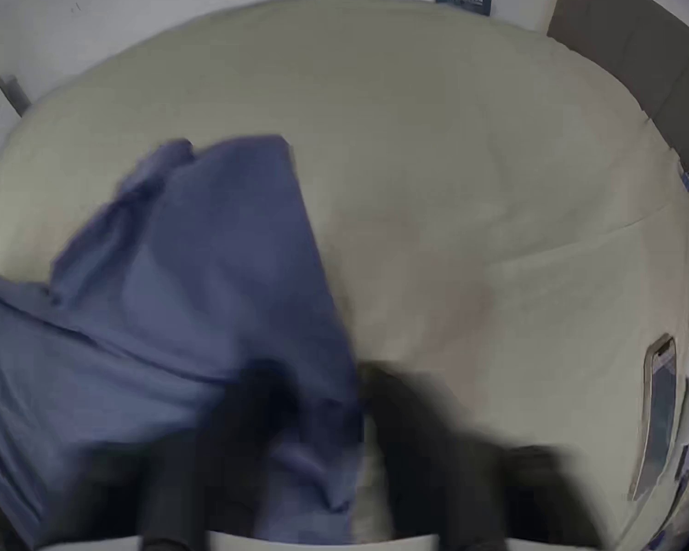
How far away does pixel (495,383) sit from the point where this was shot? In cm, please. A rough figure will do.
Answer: 11 cm
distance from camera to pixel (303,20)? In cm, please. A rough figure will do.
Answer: 27 cm
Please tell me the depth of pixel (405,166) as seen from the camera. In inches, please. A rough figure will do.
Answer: 6 in
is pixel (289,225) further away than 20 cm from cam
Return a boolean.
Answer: false
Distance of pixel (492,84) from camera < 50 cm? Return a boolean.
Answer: true
